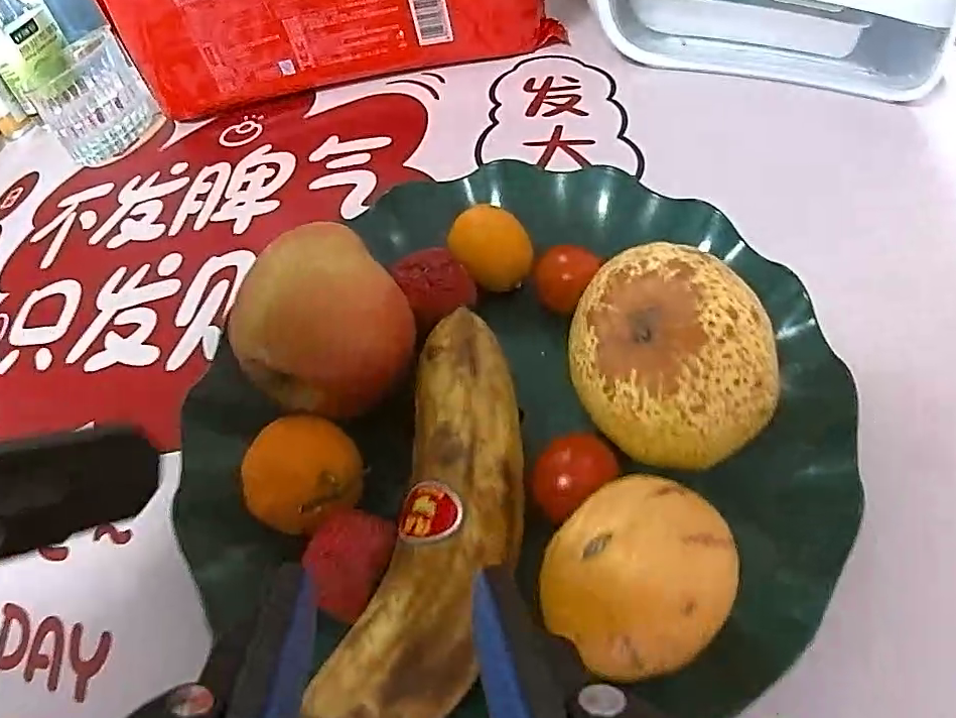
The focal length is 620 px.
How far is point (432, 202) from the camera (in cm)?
25.9
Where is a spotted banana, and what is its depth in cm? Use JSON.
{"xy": [451, 496], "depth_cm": 16.9}
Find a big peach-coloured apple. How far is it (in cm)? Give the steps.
Position in the image: (320, 332)
Edge pixels: (261, 255), (380, 400)
Apparent span = √((380 − 261)² + (400 − 255)²) = 188 px
Physical span ≈ 6.2 cm
Depth = focal length × physical span ÷ apparent span = 620 × 6.2 ÷ 188 = 20.4 cm
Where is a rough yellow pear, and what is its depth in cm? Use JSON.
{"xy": [678, 355], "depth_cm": 15.6}
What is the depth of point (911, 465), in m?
0.172
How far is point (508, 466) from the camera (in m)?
0.177
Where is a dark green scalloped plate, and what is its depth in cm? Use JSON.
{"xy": [794, 496], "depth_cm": 16.0}
